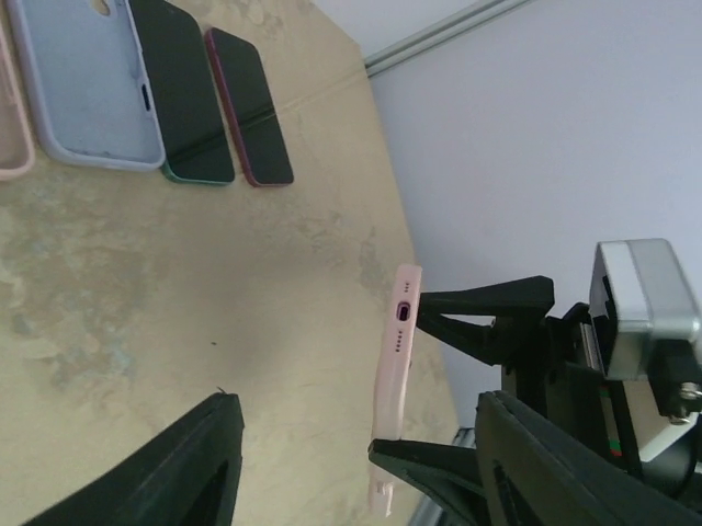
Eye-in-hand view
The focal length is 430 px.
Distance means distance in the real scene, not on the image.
need distance the point at (477, 100) to the point at (229, 114)
No need to be exact.
21 inches
How much larger is the depth of the point at (238, 329) than that of the point at (680, 493)? No need to be exact.
6 inches
Does the camera see the point at (283, 426) at a greater distance than the point at (355, 267)?
no
How distant is the point at (680, 493) from the point at (355, 267)? No need to be exact.
15 inches
Which lies at a shorter distance from the camera: the point at (229, 114) or the point at (351, 307)?
the point at (229, 114)
